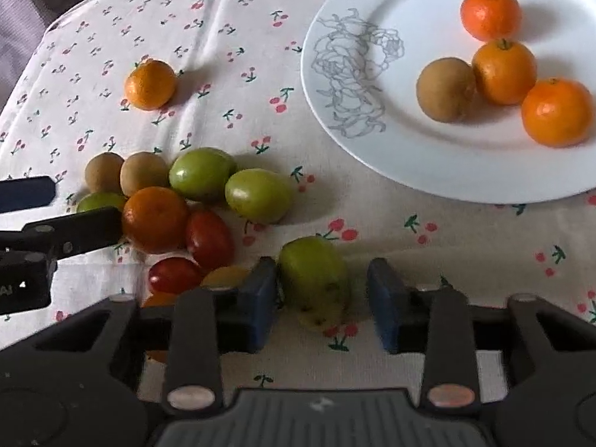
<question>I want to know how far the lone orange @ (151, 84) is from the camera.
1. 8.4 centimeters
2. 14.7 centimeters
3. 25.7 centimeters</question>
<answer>3.</answer>
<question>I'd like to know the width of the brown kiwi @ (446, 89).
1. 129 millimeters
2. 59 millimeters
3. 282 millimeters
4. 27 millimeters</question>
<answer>4.</answer>
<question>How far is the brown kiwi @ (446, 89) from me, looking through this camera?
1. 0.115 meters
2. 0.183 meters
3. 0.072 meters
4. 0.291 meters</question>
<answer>2.</answer>
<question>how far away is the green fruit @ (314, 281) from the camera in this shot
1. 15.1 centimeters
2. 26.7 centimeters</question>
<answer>1.</answer>
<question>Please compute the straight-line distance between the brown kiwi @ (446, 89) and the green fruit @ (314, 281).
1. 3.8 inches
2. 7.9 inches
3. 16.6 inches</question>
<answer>1.</answer>
